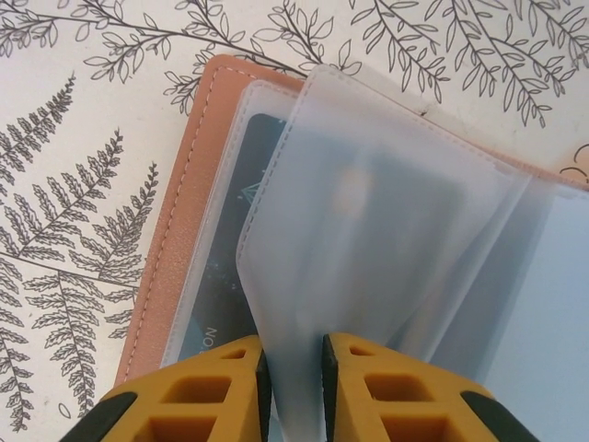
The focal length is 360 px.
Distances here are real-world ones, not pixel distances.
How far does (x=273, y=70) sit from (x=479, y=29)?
0.174 feet

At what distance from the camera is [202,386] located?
71mm

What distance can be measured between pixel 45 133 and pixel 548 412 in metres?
0.16

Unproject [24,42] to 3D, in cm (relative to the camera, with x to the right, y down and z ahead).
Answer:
(-7.0, -4.6, 9.3)

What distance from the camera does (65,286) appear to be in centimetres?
10.1

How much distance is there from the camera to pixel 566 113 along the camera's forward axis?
0.306 feet

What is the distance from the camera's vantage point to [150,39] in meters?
0.09

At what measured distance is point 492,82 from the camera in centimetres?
9.3

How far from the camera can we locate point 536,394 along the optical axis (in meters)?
0.10

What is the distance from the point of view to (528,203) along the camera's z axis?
0.10 meters

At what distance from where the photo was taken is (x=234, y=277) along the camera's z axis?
0.325 feet

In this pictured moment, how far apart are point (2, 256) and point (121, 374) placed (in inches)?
1.85

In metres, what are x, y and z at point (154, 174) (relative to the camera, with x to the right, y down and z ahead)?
(-0.038, -0.012, 0.097)

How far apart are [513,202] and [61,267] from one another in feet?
0.41
